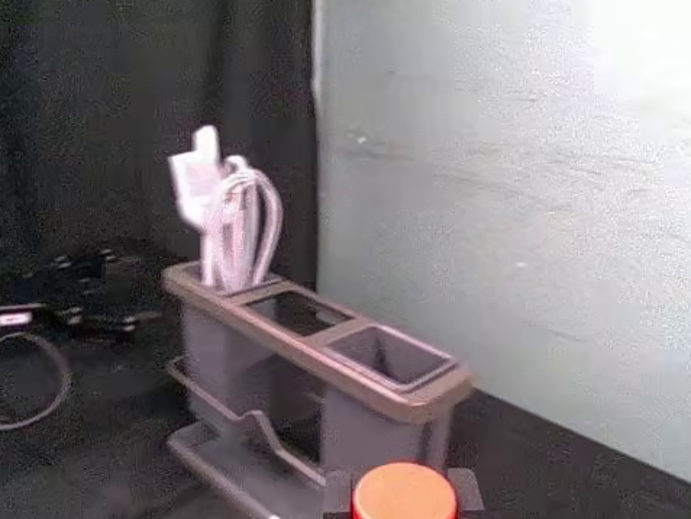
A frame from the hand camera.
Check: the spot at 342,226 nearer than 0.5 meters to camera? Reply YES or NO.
NO
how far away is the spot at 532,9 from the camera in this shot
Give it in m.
The distance between the camera and the spot at 532,9 comes out to 0.767 meters.
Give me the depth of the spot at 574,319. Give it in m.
The spot at 574,319 has a depth from the camera of 0.826 meters.
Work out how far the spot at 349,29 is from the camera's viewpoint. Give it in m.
The camera sees the spot at 349,29 at a depth of 0.969 meters.
